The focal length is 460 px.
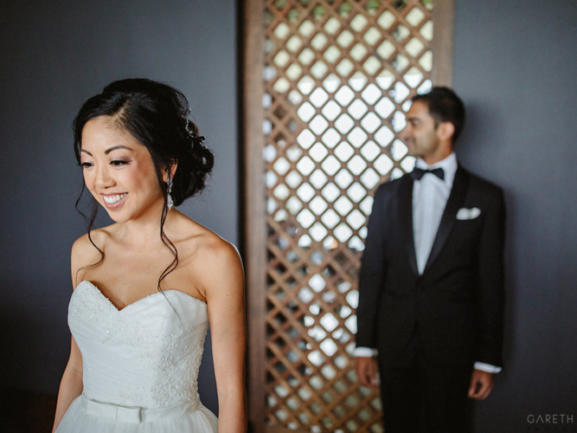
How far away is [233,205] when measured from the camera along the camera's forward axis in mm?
2309

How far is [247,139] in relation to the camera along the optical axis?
2.33 meters

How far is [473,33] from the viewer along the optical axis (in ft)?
6.28

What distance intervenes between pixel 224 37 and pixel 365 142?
87 centimetres

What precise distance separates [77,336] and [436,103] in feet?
4.74

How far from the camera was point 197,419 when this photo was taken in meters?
1.06

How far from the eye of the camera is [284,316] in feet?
8.16

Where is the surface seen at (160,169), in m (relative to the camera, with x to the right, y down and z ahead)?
(-0.28, -0.10, 1.00)

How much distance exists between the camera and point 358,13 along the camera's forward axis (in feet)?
7.01

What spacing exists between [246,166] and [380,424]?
57.4 inches

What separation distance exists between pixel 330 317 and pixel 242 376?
170cm

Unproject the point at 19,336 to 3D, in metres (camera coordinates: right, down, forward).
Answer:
(-1.64, 0.73, 2.82)

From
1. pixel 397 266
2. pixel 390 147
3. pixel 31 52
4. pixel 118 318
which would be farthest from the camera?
pixel 31 52

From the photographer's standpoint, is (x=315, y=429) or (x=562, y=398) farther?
(x=315, y=429)

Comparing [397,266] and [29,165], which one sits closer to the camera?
[397,266]

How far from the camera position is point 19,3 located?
2.62 metres

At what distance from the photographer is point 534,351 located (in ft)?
6.39

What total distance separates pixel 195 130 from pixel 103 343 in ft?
1.79

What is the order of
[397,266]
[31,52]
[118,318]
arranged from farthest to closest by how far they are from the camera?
[31,52], [397,266], [118,318]

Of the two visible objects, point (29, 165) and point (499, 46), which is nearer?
point (499, 46)

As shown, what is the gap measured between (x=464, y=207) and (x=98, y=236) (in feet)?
4.04

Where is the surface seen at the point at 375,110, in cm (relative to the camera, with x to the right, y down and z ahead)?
(41, -50, 212)

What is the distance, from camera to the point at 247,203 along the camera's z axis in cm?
236
